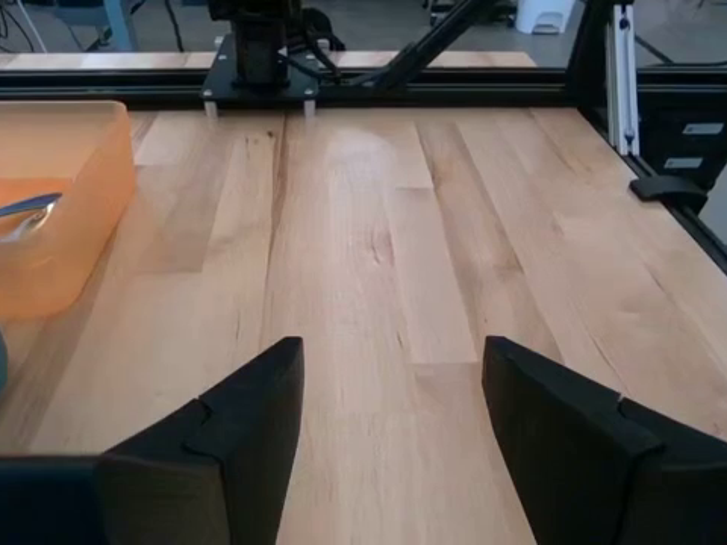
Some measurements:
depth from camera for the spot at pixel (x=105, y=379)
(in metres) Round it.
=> 0.27m.
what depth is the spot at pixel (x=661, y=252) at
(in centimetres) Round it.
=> 37cm.
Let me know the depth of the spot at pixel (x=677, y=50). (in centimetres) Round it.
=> 274cm.
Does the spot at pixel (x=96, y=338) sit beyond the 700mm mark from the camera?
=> No.
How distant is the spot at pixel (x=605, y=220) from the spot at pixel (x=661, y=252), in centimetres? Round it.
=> 5cm.
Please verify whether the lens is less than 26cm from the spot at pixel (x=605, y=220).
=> No.
